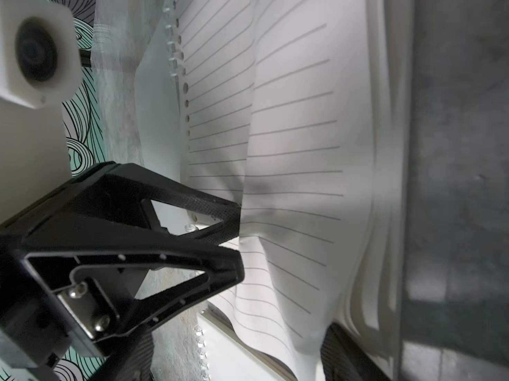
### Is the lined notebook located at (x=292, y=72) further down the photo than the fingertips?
No

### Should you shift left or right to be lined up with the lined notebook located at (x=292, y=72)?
Right

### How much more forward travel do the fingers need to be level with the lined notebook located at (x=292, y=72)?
Around 4.0 cm

